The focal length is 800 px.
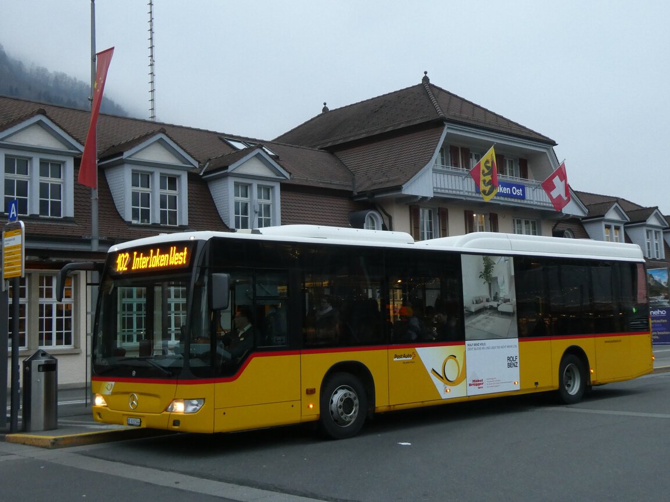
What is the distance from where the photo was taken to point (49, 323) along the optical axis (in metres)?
22.0

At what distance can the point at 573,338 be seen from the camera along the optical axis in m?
15.5

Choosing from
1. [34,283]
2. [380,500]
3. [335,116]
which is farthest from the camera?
[335,116]

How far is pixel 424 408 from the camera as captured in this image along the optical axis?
1569cm

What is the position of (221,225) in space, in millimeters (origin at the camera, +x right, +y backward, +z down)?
(-3656, -25848, -816)

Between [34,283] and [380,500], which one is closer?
[380,500]

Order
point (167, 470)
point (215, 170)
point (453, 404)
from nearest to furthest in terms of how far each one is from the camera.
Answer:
point (167, 470), point (453, 404), point (215, 170)

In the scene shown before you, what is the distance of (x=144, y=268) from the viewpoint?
428 inches

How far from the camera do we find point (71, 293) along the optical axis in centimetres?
2240

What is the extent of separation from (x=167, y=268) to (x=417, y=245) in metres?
4.39

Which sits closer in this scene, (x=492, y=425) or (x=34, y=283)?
(x=492, y=425)

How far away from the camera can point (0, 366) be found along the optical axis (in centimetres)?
1182

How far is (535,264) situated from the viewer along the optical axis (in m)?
15.0

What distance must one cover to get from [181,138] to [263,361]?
19211 millimetres

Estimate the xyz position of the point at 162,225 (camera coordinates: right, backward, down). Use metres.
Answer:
(-5.19, -24.00, -0.76)

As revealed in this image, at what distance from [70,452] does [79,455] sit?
0.34 m

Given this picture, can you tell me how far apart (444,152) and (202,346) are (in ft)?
79.8

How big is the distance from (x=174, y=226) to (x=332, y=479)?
17022 millimetres

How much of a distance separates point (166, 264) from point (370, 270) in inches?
128

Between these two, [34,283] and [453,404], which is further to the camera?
[34,283]

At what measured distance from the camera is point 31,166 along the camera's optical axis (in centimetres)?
2154

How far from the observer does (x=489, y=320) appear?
45.7ft

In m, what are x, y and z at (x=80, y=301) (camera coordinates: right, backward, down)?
(-7.12, -22.43, 1.41)
